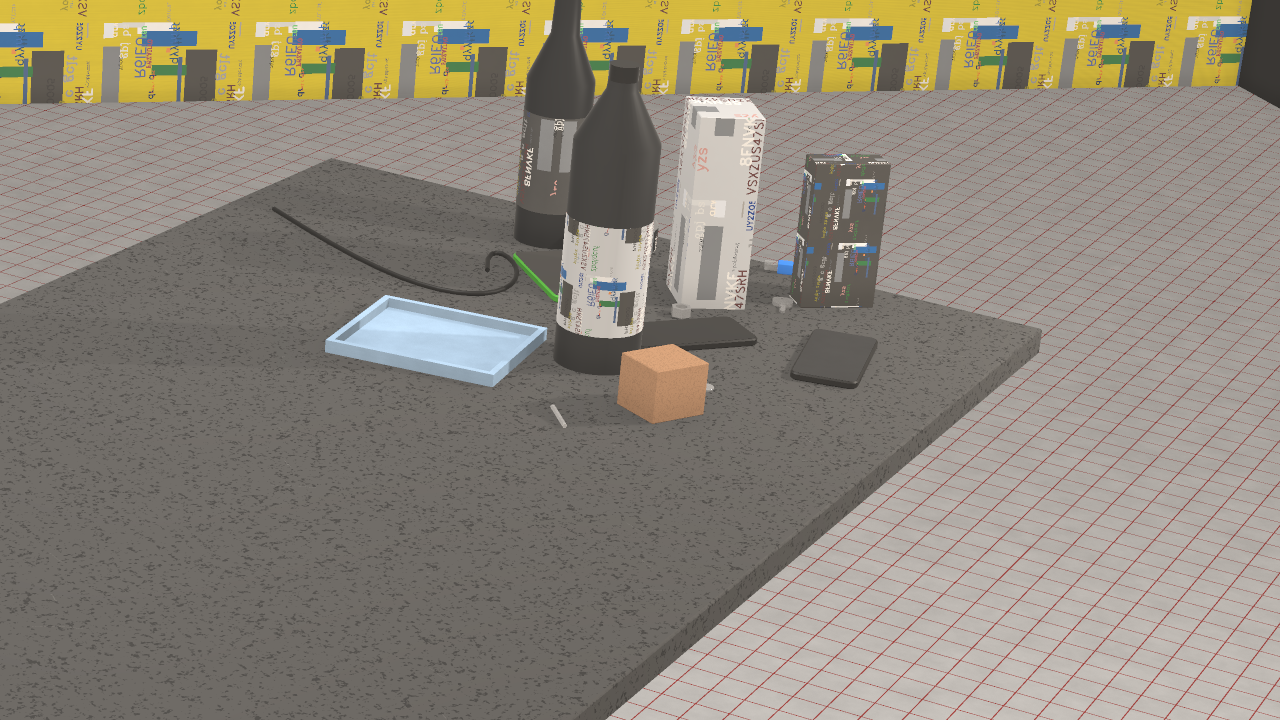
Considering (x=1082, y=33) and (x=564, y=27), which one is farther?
(x=1082, y=33)

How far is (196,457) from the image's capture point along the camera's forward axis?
118.53 inches

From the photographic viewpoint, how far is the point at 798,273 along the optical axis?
3562mm

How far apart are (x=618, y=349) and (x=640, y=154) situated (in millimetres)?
204

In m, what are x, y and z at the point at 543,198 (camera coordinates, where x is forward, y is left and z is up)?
(3.645, 0.106, 0.178)

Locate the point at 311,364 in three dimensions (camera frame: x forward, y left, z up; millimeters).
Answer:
(3260, 324, -4)

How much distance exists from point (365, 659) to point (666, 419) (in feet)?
2.073

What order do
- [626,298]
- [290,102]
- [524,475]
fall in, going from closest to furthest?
1. [524,475]
2. [626,298]
3. [290,102]

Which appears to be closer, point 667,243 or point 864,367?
point 864,367

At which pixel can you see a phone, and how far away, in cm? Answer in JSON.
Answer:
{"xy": [697, 334], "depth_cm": 342.5}

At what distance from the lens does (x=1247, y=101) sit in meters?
7.642

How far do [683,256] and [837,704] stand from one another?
1.136 metres

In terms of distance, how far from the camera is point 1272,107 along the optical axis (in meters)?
7.613

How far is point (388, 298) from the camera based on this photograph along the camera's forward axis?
134.77 inches

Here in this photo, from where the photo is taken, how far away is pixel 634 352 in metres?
3.222

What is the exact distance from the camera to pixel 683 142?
3.522m

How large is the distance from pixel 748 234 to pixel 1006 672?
1.307m

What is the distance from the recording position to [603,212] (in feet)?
10.661
